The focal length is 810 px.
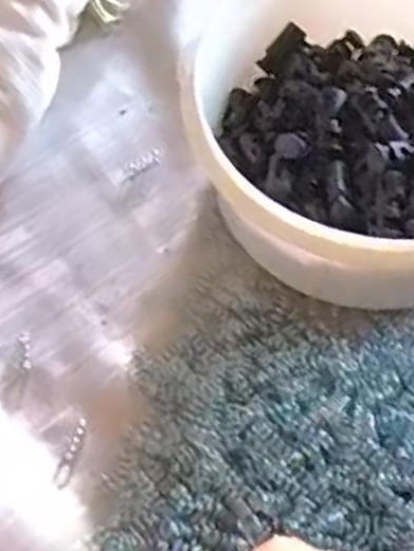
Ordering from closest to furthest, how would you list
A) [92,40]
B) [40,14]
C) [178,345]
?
[178,345], [40,14], [92,40]

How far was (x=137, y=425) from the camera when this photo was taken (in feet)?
1.116

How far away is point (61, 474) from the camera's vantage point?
1.099 ft

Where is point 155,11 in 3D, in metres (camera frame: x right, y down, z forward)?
(-0.029, -0.145, 0.437)

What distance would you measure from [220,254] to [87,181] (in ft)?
0.258

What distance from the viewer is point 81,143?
0.410 meters

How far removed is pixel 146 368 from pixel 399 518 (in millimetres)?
118

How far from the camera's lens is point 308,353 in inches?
13.42

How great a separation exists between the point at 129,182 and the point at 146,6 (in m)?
0.107

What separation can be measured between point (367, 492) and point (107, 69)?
25.5 centimetres

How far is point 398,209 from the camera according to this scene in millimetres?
308

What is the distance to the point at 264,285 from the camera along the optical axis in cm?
36.6

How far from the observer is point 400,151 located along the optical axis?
321 millimetres

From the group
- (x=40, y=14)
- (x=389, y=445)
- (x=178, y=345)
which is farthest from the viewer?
(x=40, y=14)

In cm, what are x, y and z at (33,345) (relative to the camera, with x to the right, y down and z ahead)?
(-7.4, 2.9, 36.1)

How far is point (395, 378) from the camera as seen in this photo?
1.086 feet

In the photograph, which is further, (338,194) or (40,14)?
(40,14)

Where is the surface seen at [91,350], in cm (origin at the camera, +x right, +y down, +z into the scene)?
(-4.9, 3.2, 36.0)

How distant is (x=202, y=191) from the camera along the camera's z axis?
389 millimetres

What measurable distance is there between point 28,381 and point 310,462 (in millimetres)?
124

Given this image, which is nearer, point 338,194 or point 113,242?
point 338,194

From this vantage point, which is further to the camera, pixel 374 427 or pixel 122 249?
pixel 122 249
